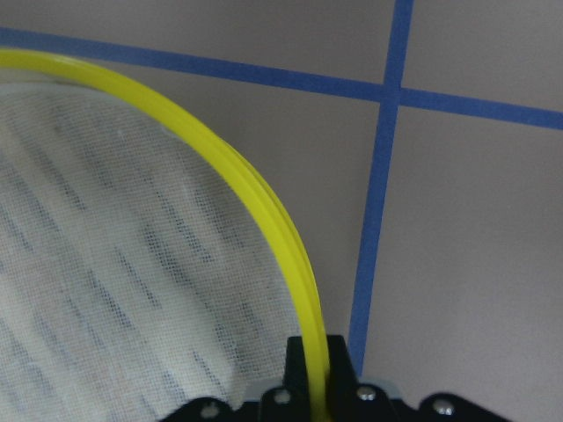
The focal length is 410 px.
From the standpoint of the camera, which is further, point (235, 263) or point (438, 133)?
point (438, 133)

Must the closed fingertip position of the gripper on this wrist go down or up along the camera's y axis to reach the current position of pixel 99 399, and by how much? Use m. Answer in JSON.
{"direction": "down", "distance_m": 0.021}

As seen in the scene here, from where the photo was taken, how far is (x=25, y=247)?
168 millimetres

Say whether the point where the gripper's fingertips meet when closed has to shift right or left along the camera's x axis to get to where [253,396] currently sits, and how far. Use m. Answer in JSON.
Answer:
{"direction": "left", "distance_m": 0.020}

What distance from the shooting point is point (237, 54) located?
0.727ft

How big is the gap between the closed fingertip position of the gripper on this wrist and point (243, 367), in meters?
0.029

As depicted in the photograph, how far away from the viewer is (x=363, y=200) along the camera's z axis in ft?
0.728

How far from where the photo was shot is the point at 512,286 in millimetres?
222

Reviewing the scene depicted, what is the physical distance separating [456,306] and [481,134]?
0.095 m

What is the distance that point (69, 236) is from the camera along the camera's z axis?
169 mm

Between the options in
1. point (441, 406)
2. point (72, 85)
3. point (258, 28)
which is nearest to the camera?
point (441, 406)

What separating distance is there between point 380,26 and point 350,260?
0.423 ft

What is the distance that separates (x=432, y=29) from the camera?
22.2 centimetres

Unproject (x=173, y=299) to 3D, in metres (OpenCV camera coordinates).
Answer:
(-0.047, 0.038, 0.169)

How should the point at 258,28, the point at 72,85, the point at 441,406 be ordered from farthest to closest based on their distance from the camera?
the point at 258,28 → the point at 72,85 → the point at 441,406

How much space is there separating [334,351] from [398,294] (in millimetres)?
91

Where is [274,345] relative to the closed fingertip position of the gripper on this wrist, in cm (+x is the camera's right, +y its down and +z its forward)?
(-1.6, -0.6, 0.1)

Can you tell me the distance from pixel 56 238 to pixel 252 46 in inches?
5.41

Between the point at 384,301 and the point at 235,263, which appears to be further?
the point at 384,301

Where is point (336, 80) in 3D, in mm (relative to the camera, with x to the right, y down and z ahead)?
(27, -70, 222)

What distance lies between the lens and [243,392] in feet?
0.539

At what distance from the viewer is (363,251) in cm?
22.2

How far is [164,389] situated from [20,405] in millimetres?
64

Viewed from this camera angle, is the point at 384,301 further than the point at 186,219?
Yes

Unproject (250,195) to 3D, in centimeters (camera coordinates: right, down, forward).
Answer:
(-1.1, -0.4, 11.9)

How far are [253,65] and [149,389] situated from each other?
0.167 metres

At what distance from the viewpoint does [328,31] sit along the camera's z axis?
0.727 feet
